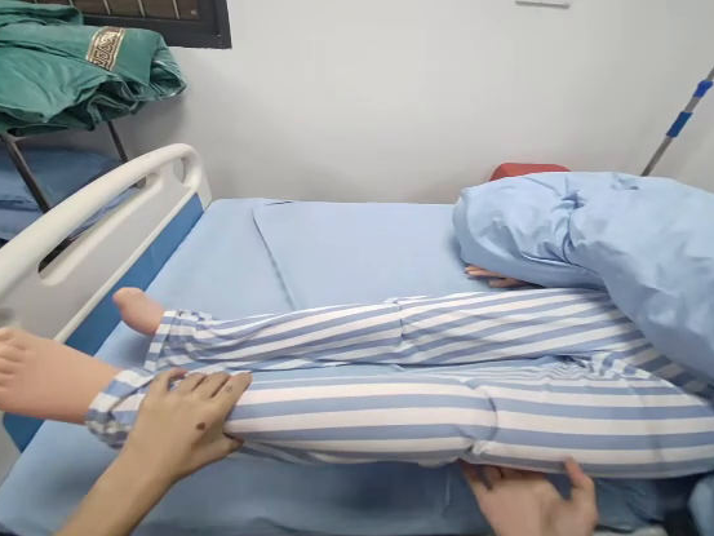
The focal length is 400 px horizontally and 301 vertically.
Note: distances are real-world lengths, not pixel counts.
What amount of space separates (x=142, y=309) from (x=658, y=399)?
2.220ft

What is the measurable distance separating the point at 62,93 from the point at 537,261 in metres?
1.143

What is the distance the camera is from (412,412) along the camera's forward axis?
41.7 cm

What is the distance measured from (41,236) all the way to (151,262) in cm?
30.0

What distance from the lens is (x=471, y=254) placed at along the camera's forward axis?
91.0 cm

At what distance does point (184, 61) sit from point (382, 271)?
3.748 feet

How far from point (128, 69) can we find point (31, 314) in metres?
0.901

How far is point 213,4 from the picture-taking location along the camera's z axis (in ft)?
3.437

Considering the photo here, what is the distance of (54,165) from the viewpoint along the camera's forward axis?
1.370m

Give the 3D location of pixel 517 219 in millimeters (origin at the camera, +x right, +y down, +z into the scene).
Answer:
(309, -128, 749)

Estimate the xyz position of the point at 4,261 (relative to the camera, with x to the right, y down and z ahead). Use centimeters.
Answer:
(-41.2, -1.6, 48.7)

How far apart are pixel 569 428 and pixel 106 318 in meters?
0.679

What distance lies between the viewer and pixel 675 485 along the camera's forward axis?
552 mm

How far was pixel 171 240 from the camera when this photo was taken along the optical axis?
902mm

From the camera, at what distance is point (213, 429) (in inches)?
15.77

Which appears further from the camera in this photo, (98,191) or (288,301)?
(288,301)

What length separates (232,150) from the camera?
1405 mm

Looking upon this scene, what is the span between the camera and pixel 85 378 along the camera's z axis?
1.347ft

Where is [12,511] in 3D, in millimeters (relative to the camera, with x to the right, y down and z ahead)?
(-379, 343, 521)
